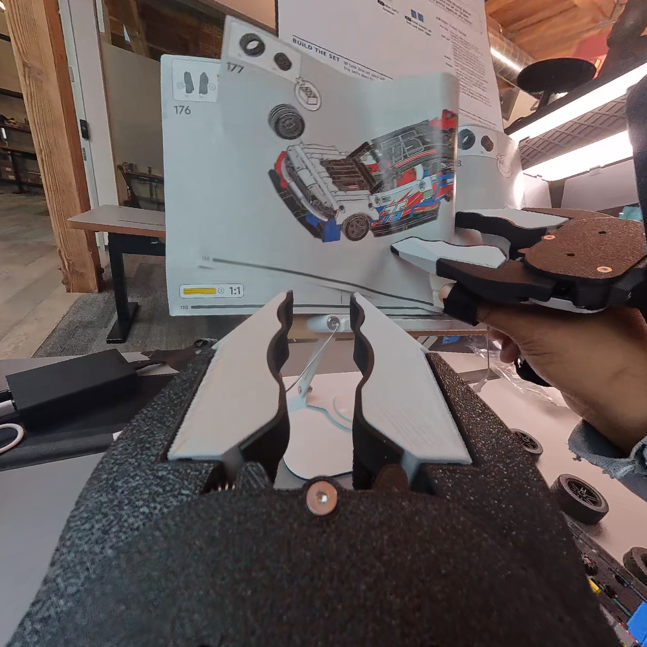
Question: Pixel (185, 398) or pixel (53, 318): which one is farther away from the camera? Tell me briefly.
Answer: Pixel (53, 318) is farther.

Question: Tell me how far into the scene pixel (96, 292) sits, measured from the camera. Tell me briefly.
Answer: Around 203 centimetres.

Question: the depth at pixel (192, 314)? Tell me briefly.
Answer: The camera is 20 centimetres from pixel (192, 314).

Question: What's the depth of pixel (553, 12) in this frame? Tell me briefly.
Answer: 318 centimetres, roughly.

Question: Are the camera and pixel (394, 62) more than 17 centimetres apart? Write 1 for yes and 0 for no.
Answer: 1

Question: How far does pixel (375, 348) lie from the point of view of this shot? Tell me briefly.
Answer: Its depth is about 10 centimetres.

